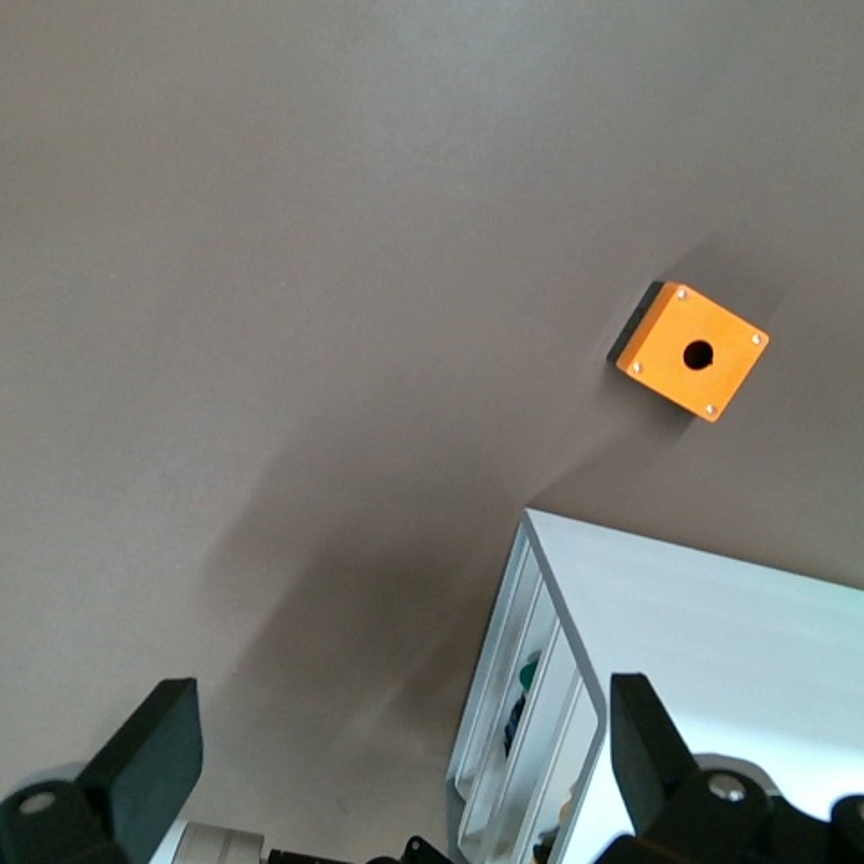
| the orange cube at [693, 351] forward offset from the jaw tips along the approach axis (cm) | 34 |
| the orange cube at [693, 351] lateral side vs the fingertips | right |
